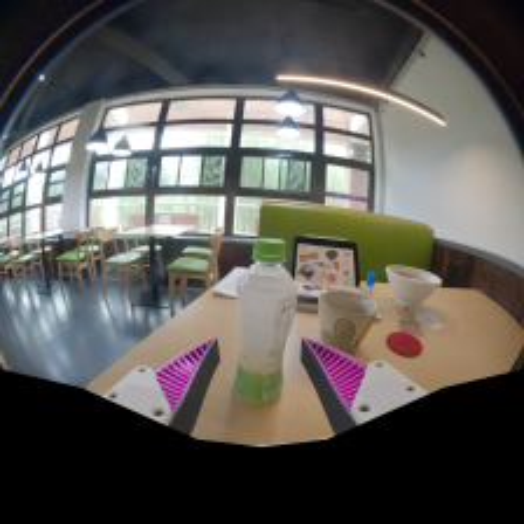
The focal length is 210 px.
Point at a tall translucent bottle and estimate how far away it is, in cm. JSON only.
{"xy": [265, 295], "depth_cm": 18.4}
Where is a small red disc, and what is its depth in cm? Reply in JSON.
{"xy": [401, 342], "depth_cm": 31.7}
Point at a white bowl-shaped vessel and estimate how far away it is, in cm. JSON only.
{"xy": [412, 286], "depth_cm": 42.4}
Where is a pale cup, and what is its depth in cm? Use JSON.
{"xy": [345, 316], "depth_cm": 28.0}
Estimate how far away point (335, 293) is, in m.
0.367
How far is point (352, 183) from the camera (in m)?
2.979
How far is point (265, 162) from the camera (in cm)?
294.6
